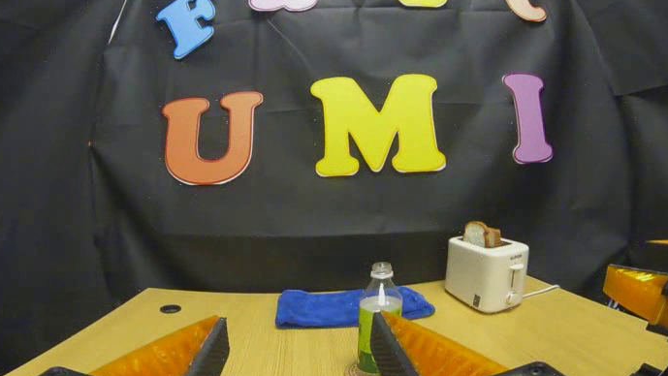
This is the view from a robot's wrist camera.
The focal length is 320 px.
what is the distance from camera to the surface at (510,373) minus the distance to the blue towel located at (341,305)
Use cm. -56.9 cm.
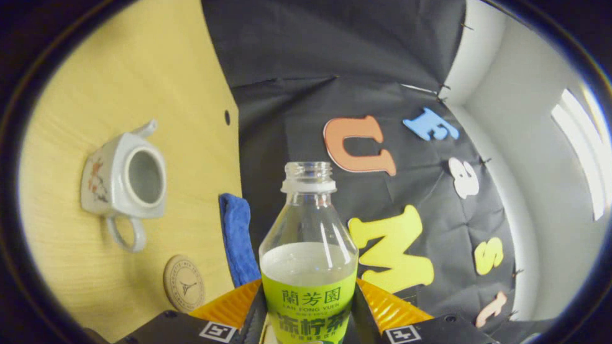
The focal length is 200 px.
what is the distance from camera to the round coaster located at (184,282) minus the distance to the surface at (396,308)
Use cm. 12.2 cm.
